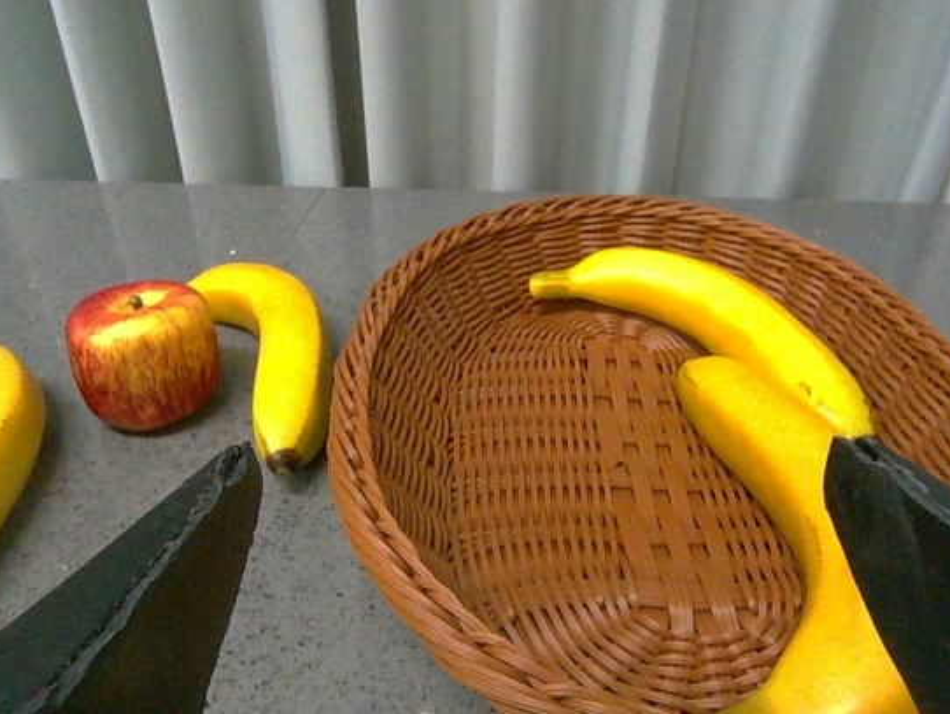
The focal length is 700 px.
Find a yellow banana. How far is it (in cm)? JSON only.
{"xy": [701, 300], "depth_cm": 36.9}
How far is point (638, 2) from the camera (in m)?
0.569
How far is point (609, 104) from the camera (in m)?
0.630
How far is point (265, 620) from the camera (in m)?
0.255
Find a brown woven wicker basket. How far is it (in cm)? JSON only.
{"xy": [538, 511], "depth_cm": 28.9}
